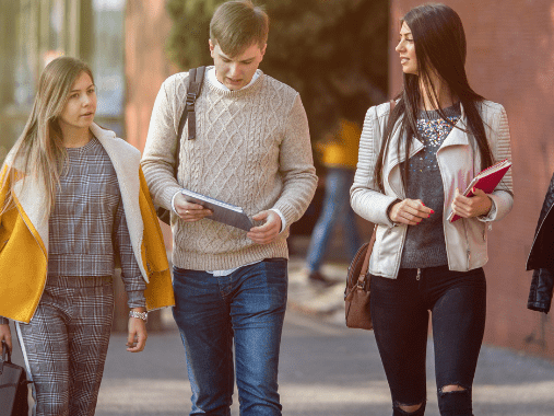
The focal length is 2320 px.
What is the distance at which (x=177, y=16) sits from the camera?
23.7m

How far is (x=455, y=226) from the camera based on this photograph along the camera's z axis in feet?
27.1

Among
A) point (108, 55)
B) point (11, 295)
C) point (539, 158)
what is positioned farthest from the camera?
point (108, 55)

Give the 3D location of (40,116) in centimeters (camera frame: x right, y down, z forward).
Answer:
(-83, -32, 816)

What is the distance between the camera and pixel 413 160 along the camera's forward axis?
8.43 metres

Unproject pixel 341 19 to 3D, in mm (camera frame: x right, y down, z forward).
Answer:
(637, -1862, 22925)

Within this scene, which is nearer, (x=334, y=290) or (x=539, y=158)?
(x=539, y=158)

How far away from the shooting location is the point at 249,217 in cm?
832

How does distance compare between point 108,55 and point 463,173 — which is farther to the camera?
point 108,55

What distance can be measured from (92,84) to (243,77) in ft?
1.79

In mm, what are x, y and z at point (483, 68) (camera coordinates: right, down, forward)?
(1485, -1002, 16668)

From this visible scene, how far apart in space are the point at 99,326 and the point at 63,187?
0.52 metres

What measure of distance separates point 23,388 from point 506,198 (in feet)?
6.15

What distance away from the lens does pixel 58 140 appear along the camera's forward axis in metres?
8.25

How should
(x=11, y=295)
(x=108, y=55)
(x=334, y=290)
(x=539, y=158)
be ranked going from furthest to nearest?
(x=108, y=55) → (x=334, y=290) → (x=539, y=158) → (x=11, y=295)

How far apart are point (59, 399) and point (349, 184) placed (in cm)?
1336

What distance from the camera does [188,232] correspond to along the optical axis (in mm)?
8554

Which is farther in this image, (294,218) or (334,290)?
(334,290)

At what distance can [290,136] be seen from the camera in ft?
28.7

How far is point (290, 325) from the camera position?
19.0 meters

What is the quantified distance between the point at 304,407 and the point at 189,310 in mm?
4888

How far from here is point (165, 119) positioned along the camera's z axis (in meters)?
8.61

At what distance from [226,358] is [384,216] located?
0.85m
